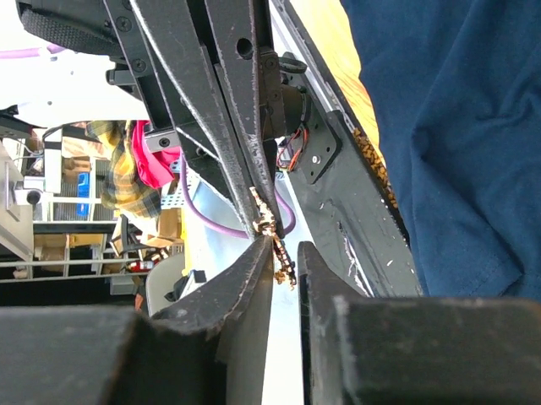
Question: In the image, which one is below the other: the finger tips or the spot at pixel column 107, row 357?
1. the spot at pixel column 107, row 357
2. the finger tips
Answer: 1. the spot at pixel column 107, row 357

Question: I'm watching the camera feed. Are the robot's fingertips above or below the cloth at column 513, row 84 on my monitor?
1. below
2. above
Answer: 1. below

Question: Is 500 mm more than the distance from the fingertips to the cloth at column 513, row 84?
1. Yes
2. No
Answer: 1. Yes

